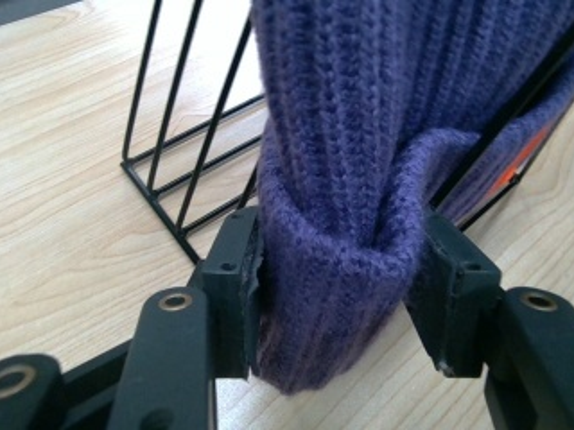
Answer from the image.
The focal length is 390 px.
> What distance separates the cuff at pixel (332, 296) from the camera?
Roughly 7.5 centimetres from the viewpoint.
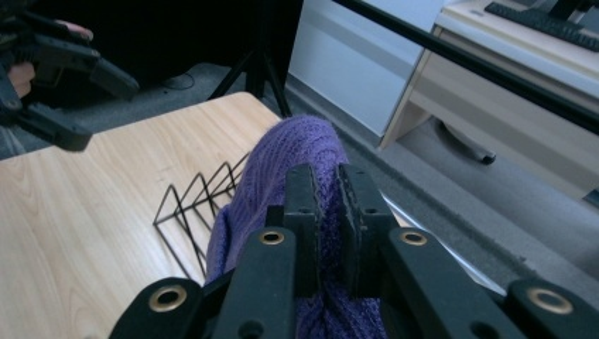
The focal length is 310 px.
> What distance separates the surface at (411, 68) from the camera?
Roughly 136.3 centimetres from the viewpoint.
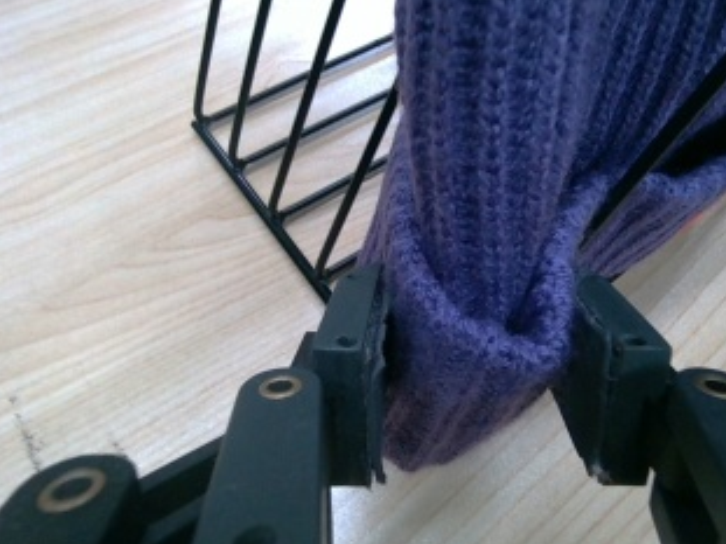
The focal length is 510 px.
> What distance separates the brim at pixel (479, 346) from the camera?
Roughly 7.2 centimetres from the viewpoint.
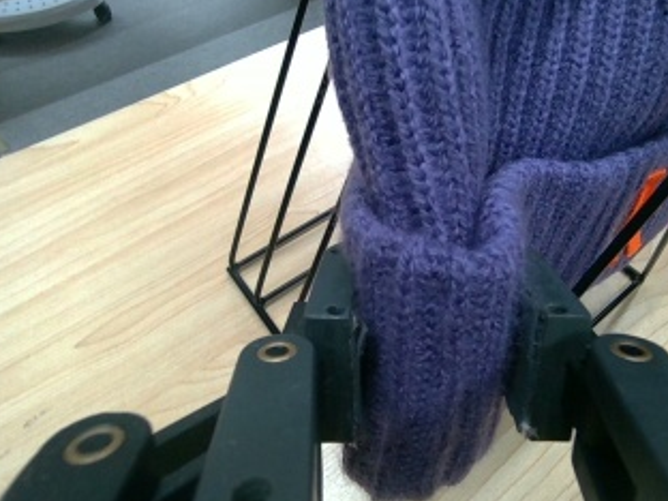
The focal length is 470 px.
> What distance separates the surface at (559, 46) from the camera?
Roughly 7.9 centimetres from the viewpoint.
